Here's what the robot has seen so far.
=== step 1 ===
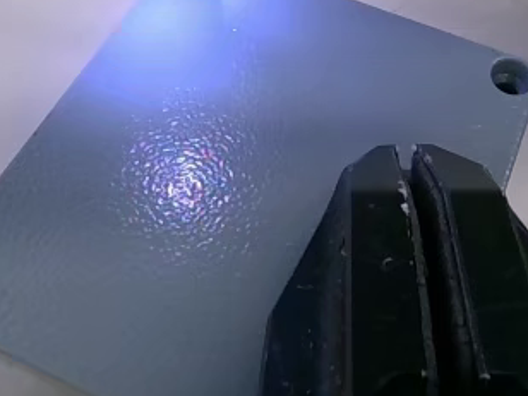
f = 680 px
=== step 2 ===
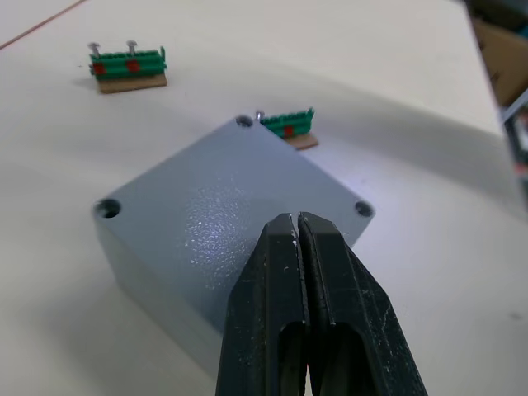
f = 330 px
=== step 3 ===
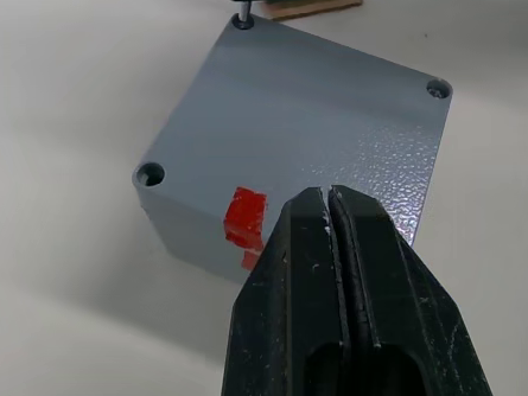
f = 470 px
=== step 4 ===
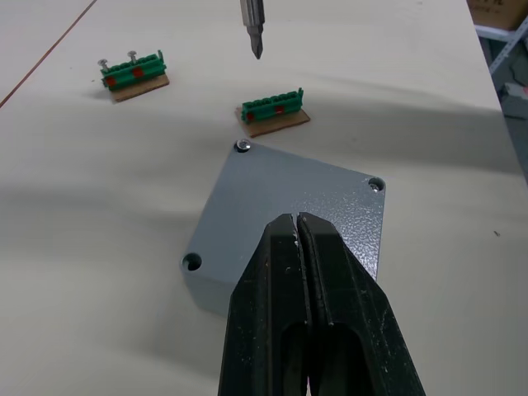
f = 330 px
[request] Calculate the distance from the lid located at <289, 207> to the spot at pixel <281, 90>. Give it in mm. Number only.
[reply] 168
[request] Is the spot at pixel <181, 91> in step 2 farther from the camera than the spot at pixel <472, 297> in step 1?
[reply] yes
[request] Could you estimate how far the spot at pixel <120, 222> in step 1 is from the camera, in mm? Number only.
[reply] 103
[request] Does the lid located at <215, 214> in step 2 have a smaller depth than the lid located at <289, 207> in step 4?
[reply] yes
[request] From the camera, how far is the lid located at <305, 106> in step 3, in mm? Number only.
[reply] 137
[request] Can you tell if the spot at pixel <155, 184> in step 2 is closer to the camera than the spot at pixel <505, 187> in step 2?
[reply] yes
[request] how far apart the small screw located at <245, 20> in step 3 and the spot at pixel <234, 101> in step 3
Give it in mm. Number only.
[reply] 26
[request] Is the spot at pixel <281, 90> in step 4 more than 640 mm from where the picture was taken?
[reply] no
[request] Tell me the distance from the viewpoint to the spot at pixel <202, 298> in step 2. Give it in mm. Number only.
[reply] 91
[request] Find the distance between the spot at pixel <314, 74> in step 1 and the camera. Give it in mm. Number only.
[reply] 113
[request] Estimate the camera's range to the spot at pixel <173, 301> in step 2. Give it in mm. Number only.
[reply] 97
